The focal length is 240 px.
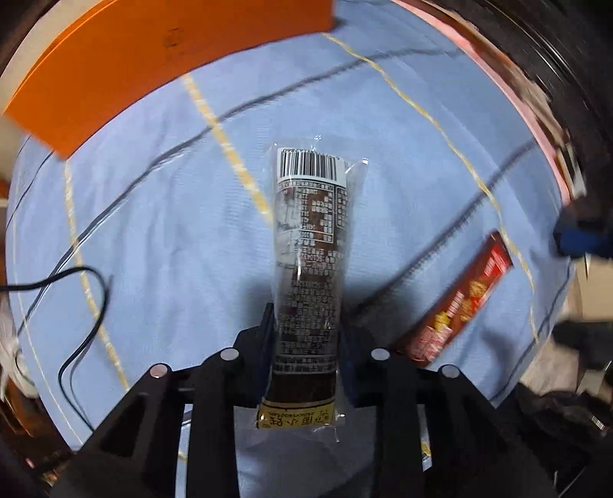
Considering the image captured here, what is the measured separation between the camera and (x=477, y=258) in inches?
5.10

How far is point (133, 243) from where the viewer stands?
4.91 inches

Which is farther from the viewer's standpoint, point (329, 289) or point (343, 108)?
point (343, 108)

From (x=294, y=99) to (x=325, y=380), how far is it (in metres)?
0.178

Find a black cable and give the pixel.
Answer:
[105,298]

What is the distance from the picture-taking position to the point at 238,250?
0.127 metres

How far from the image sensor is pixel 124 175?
0.434ft

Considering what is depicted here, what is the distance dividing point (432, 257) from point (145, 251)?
18.1cm

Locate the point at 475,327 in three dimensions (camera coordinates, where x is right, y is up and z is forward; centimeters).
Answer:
(11.7, -5.1, 12.3)

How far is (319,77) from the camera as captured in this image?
153 mm

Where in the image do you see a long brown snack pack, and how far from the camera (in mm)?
[306, 268], 99 mm

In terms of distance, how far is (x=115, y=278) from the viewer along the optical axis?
0.120 metres

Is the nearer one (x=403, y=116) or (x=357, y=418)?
(x=357, y=418)

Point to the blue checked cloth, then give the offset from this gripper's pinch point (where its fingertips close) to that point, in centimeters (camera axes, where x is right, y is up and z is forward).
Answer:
(153, 230), offset (-9.5, 4.9, -0.4)

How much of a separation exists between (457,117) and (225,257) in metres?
0.224

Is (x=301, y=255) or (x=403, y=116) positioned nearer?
(x=301, y=255)

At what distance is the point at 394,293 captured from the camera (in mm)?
127

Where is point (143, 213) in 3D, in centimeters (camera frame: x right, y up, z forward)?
(-10.7, 2.6, 12.8)

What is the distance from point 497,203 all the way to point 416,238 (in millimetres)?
95

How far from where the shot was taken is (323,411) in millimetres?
87
